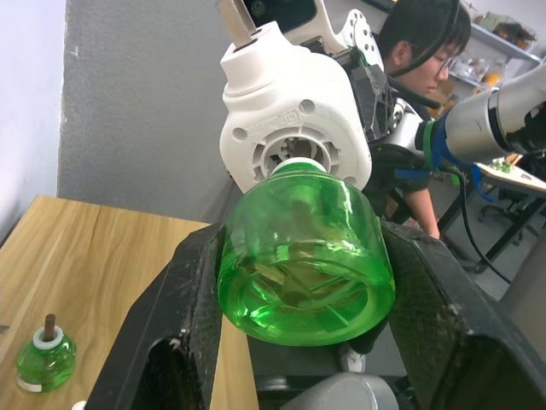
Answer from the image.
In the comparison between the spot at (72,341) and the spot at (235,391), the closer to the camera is the spot at (72,341).
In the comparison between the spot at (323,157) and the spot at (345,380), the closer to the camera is the spot at (323,157).
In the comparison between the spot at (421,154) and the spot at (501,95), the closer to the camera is the spot at (501,95).
